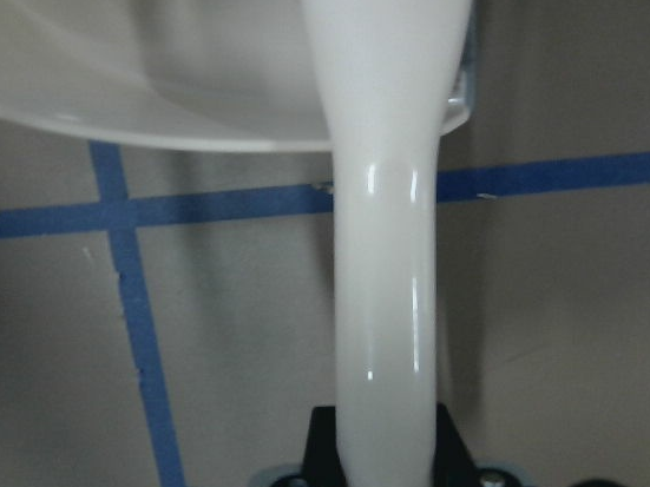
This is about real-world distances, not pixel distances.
**What's the as-the-crow-flies distance from the point at (74, 206) to the point at (618, 44)?**
That's roughly 17.7 centimeters.

**Report the depth value at the point at (392, 368).**
About 12.5 centimeters from the camera.

**Tell me how far into the scene the point at (83, 251) sits, measured from the camera.**
Somewhere near 18.8 centimeters.

**Looking at this photo, what's the depth of the point at (431, 50)?**
Roughly 12.1 centimeters from the viewpoint.

**the depth at the point at (597, 392)?**
18.8 centimeters.

**Need the closer of the point at (618, 44) and the point at (74, 206) to the camera.**
The point at (618, 44) is closer.

